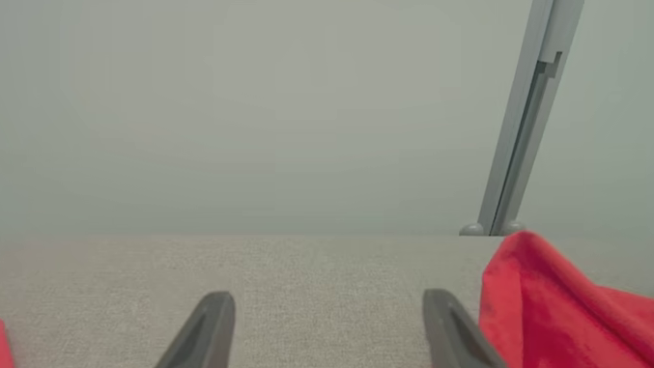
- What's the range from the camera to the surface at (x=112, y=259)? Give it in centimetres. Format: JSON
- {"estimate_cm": 39.1}
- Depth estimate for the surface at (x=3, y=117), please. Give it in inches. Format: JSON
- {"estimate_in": 24.8}
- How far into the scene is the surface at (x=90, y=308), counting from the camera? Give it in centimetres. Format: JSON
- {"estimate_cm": 32.1}
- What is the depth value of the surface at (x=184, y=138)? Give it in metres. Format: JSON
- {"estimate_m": 0.669}
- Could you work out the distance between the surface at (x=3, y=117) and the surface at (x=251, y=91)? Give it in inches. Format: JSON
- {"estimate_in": 12.5}
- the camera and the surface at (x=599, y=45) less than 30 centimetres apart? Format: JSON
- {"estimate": false}
